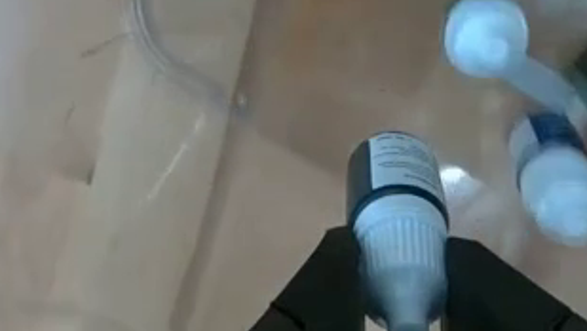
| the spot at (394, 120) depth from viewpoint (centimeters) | 17.3 |
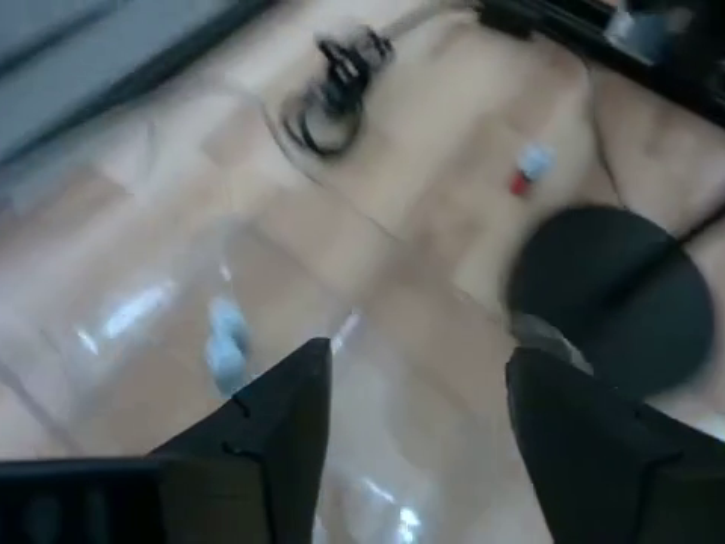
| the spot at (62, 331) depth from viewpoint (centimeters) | 28.9 |
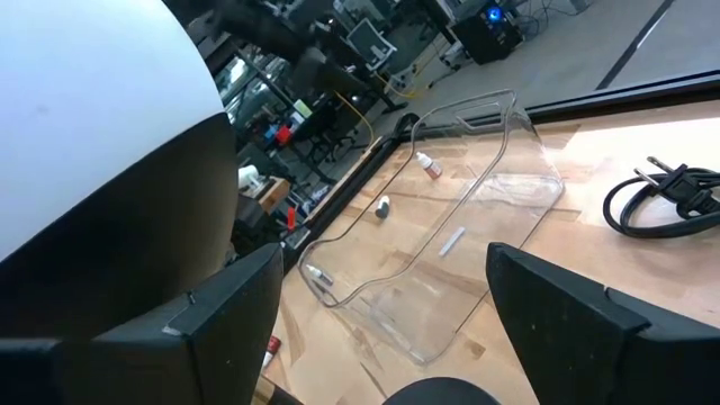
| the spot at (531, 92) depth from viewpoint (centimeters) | 240.3 |
